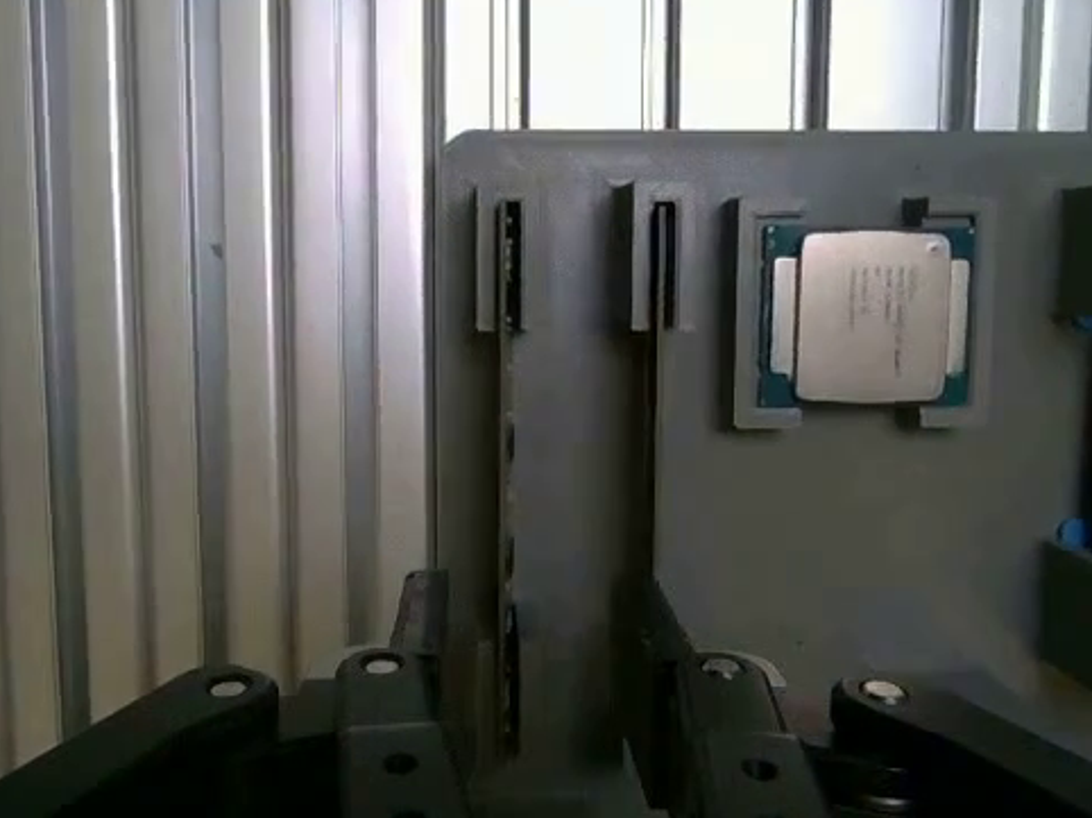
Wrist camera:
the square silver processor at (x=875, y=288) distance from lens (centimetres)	21.6
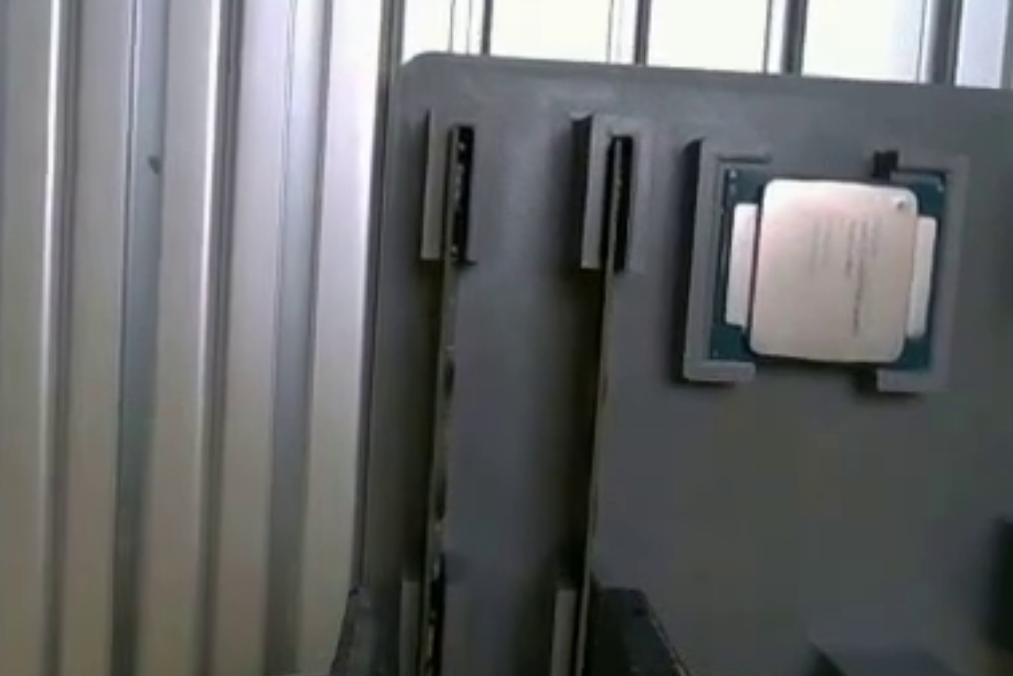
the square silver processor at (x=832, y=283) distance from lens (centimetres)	24.7
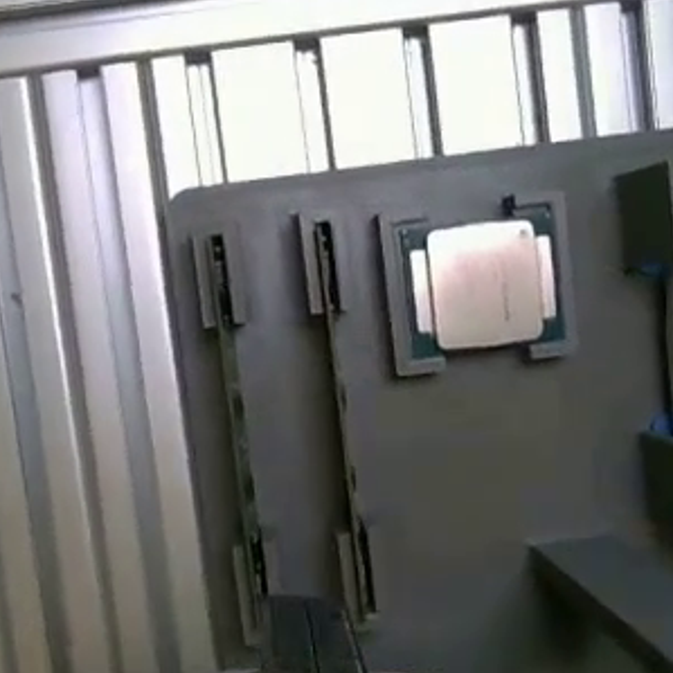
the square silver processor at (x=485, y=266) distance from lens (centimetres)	30.3
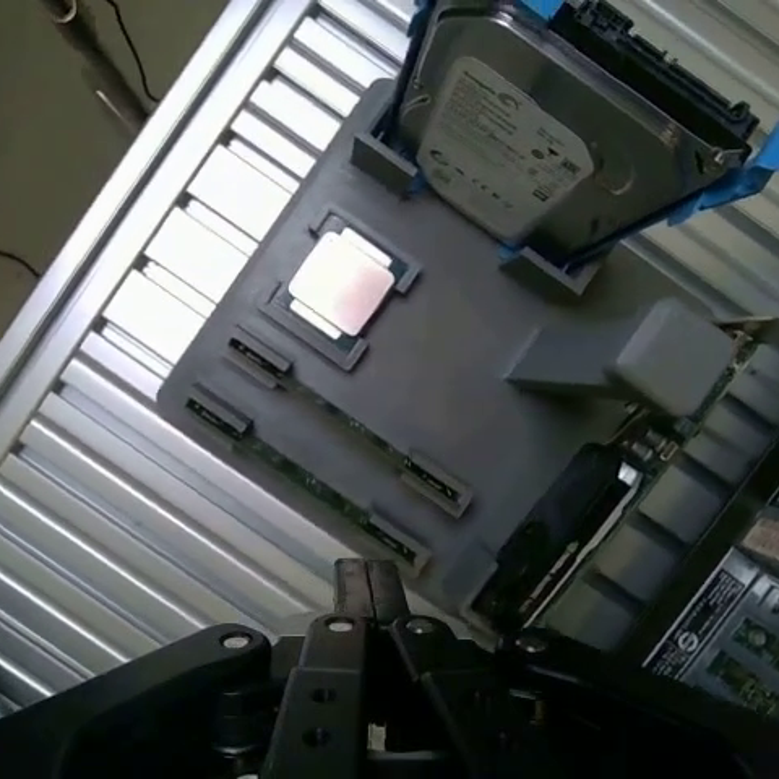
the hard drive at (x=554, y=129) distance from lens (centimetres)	21.0
